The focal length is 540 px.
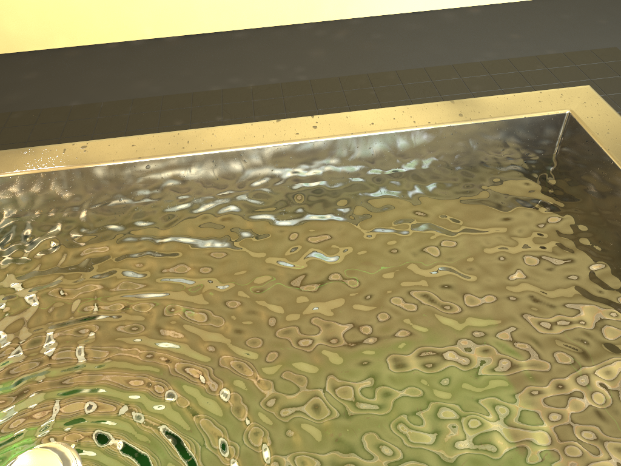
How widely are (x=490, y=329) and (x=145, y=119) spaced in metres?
2.19

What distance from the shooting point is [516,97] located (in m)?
1.22

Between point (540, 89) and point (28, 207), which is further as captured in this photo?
point (540, 89)

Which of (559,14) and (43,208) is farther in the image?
(559,14)

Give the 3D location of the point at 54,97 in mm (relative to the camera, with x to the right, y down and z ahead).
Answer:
(-1365, -679, 2866)

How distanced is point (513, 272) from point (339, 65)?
7.26 feet

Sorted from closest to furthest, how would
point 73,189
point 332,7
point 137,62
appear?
point 73,189 → point 137,62 → point 332,7

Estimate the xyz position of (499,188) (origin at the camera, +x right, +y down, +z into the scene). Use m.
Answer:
(0.41, -0.08, 1.17)

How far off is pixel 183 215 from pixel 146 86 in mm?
1995

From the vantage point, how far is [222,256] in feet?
3.47

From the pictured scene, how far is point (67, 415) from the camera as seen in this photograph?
831mm

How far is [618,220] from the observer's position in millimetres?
1043

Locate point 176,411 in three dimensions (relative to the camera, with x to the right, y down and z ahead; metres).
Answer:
(-0.21, 0.29, 0.82)

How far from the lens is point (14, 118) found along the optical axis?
2.72 m

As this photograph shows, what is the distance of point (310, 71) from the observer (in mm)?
2929

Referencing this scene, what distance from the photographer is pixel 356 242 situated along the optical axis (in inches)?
42.1

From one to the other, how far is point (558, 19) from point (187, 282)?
3131mm

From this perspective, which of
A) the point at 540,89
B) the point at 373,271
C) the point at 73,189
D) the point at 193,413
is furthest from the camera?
the point at 540,89

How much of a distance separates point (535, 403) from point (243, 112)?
6.99 feet

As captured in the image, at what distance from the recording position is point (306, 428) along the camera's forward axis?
0.79 metres

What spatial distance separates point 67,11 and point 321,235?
2852mm

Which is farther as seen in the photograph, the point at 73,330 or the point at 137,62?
the point at 137,62

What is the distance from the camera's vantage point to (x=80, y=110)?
9.01 feet
